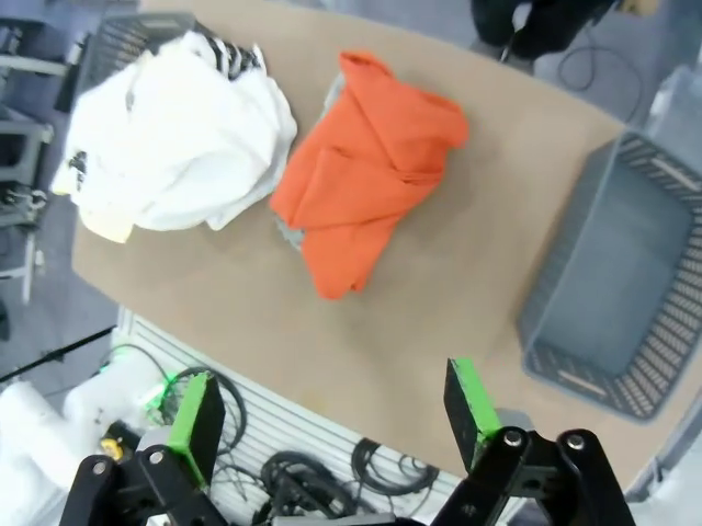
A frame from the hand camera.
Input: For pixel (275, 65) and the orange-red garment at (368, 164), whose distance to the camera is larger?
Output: Pixel (275, 65) is further away.
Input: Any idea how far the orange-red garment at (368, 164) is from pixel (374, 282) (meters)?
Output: roughly 0.176 m
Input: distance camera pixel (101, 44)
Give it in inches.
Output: Somewhere near 18.9 in.
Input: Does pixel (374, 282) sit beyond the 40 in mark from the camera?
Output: No.
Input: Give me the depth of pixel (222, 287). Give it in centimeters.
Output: About 62.5 cm.
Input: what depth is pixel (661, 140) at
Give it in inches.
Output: Roughly 42.6 in.
